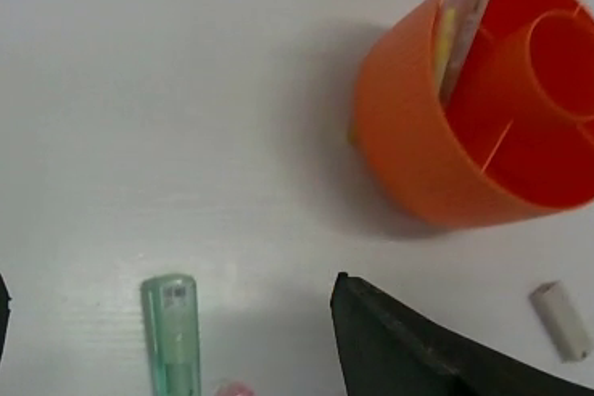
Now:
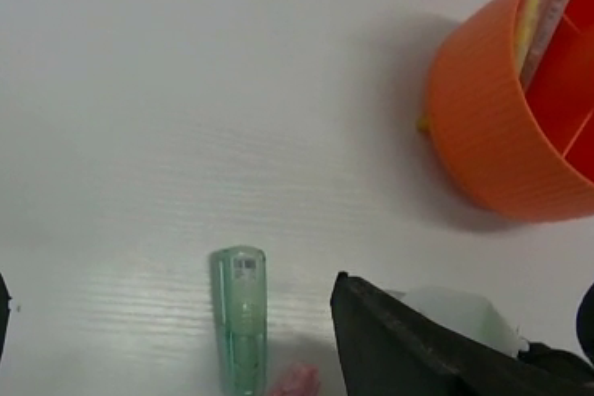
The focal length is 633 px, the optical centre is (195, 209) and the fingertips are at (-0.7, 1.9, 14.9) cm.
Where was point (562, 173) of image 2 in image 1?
[483, 186]
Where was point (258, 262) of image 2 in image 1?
[188, 289]
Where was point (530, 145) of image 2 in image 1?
[451, 160]
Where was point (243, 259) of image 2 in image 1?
[173, 288]
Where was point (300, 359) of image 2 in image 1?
[235, 384]
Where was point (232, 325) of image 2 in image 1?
[164, 355]
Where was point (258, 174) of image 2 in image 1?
[187, 197]
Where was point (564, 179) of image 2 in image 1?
[486, 191]
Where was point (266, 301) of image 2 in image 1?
[198, 328]
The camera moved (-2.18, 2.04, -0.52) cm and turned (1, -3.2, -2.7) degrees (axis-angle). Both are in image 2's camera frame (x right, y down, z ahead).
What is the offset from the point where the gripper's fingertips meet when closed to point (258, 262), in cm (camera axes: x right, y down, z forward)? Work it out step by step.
In image 1: (188, 289)
Lens distortion: small
Corrected for the turn = (188, 289) rotated by (-1, 3.2, 2.7) degrees = (219, 301)
Disparity in x = 219 − 258 = -39 px
Pixels from centre = 219 − 195 = 24 px
Depth = (focal length × move right − pixels from centre × move ahead) / disparity = (633 × (-2.18) − 24 × (-0.52)) / (-39) = (-1379.94 − (-12.48)) / (-39) = -1367.46 / (-39) = 35.1 cm
Right of the camera = (x − centre x) × depth / focal length = (258 − 195) × 35.1 / 633 = 3.5 cm
Down from the camera = (y − centre y) × depth / focal length = (262 − 209) × 35.1 / 633 = 2.9 cm
From the fingertips = (right, down, depth) − fingertips = (3.5, 2.9, 35.1) − (-0.7, 1.9, 14.9) = (4.2, 1.0, 20.2) cm
Between the fingers? no
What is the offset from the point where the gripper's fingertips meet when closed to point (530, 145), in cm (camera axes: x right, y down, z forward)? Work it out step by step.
In image 1: (451, 160)
Lens distortion: small
Corrected for the turn = (451, 160) rotated by (-1, 3.2, 2.7) degrees = (495, 183)
Disparity in y = 183 − 145 = 38 px
Pixels from centre = 183 − 209 = -26 px
Depth = (focal length × move down − pixels from centre × move ahead) / disparity = (633 × 2.04 − (-26) × (-0.52)) / 38 = (1291.32 − 13.52) / 38 = 1277.8 / 38 = 33.6 cm
Right of the camera ≈ 17.9 cm
Down from the camera ≈ -3.5 cm
From the fingertips = (right, down, depth) − fingertips = (17.9, -3.5, 33.6) − (-0.7, 1.9, 14.9) = (18.6, -5.4, 18.7) cm
Between the fingers? no
